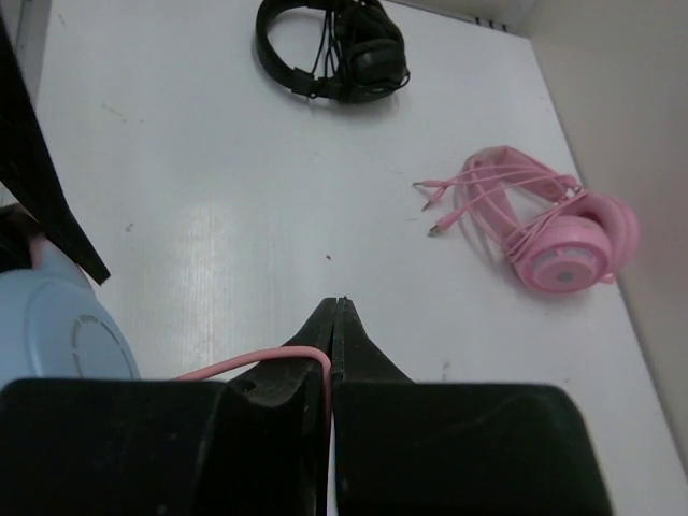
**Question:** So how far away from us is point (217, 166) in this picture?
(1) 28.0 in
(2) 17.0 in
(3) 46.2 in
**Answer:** (2)

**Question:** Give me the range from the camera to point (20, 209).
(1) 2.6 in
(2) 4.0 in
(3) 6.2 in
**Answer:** (3)

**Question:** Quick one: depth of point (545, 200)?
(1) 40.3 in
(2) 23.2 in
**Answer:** (2)

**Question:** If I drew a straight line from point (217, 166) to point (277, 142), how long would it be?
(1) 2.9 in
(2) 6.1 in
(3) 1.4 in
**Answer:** (1)

